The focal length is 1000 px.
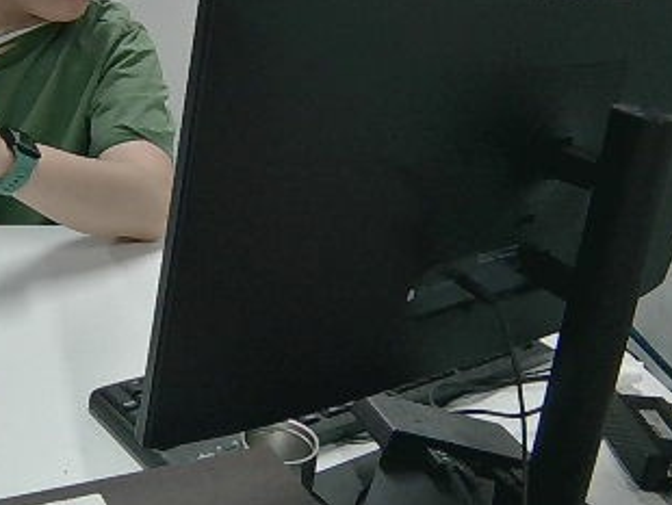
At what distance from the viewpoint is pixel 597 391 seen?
0.643 meters

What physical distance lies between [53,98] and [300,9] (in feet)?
2.498

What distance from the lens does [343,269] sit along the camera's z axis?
58.2 cm

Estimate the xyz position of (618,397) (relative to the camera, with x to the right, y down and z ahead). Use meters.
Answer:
(0.241, 0.125, 0.901)

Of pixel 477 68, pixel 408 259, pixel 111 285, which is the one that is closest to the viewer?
pixel 477 68

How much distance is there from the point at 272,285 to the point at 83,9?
0.698 meters

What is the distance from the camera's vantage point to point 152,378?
1.768ft

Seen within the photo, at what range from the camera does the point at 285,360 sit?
0.589 metres

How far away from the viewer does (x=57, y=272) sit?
1031 millimetres

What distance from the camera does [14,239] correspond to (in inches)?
42.79

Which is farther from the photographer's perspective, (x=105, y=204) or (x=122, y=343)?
(x=105, y=204)

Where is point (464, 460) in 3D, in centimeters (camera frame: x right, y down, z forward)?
(9.3, 15.2, 75.4)

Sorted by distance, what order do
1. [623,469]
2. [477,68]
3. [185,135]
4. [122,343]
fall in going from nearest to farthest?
[185,135] < [477,68] < [623,469] < [122,343]

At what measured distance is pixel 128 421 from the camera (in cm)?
78.2

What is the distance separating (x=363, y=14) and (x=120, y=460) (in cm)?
42.1

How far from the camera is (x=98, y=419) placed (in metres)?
0.804

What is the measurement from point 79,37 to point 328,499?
67.6cm

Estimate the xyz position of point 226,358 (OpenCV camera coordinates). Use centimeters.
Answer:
(-6.1, 6.0, 55.9)

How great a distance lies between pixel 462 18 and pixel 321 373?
0.224m

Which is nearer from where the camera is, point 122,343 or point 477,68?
point 477,68

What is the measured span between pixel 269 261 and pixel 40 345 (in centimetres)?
43.0

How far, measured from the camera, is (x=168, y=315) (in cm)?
52.0
